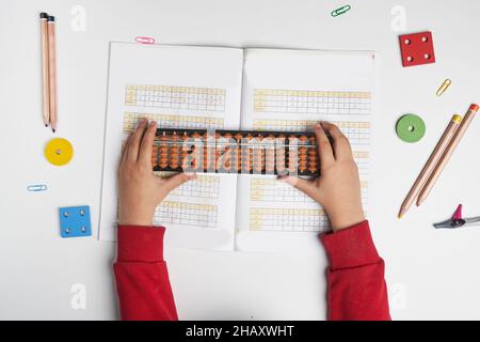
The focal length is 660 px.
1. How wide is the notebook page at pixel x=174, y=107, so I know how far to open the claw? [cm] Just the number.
20.2
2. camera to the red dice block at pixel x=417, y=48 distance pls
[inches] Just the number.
39.1
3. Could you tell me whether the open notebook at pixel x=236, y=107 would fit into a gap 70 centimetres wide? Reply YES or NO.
YES
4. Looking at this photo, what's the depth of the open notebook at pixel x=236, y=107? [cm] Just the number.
100.0
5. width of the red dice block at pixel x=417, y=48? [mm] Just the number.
48
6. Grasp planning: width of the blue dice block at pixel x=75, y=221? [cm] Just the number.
5.1
